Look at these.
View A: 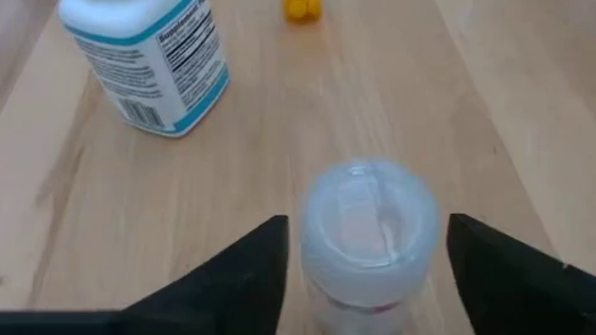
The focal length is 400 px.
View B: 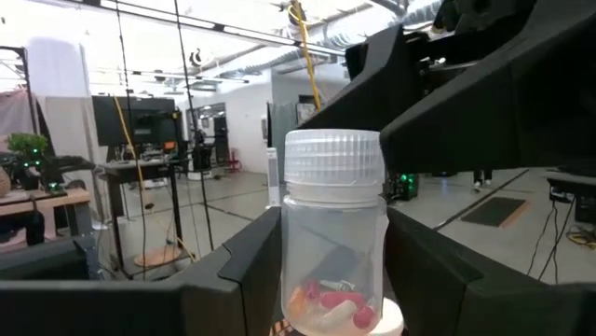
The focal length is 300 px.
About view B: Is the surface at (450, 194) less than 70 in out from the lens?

No.

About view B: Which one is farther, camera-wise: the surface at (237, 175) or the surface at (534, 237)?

surface at (237, 175)

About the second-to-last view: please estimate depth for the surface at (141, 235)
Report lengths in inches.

6.3

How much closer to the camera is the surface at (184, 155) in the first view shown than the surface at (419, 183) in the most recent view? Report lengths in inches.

195.2

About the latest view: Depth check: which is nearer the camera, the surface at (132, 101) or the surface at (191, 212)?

surface at (132, 101)

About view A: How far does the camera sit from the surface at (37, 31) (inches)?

9.7

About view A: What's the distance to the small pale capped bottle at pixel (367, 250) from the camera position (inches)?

3.5

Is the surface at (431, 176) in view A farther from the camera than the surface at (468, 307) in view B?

Yes.

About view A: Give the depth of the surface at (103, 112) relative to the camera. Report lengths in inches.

7.9

